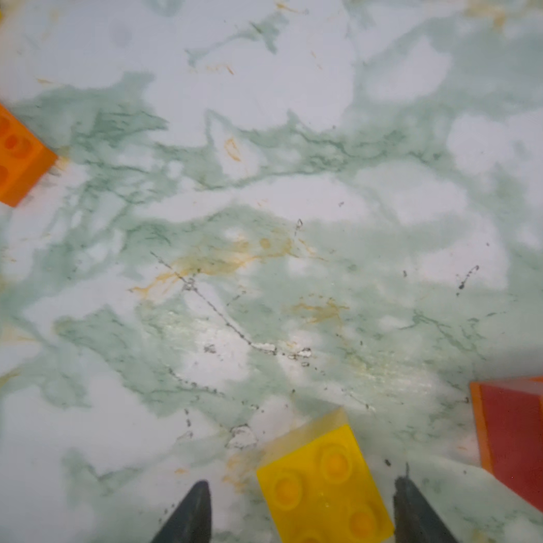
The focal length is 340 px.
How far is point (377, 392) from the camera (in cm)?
14.3
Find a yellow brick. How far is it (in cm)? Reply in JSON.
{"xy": [316, 481], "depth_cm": 10.6}
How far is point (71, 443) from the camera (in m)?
0.15
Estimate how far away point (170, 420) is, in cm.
14.8
